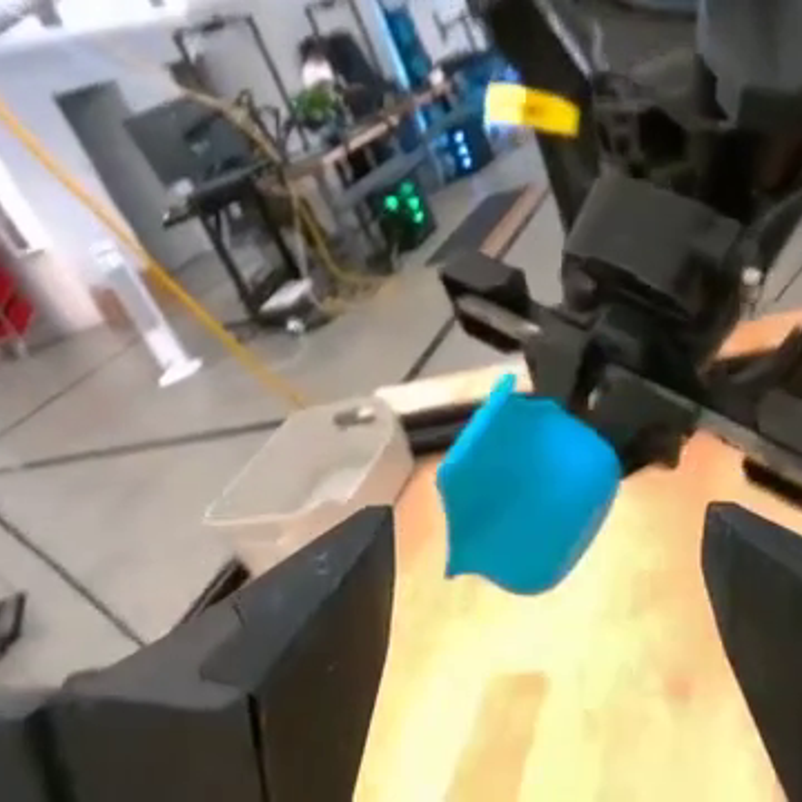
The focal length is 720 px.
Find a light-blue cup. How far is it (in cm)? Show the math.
Pixel: (526, 477)
Opposite edges: (468, 573), (572, 417)
Size in pixels = √((572 − 468)² + (573 − 417)²) = 187 px
Actual size ≈ 5.9 cm
Depth = focal length × actual size ÷ size in pixels = 720 × 5.9 ÷ 187 = 22.7 cm
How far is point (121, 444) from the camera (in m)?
3.866
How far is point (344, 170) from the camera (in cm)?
482.8
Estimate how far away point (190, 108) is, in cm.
412.8
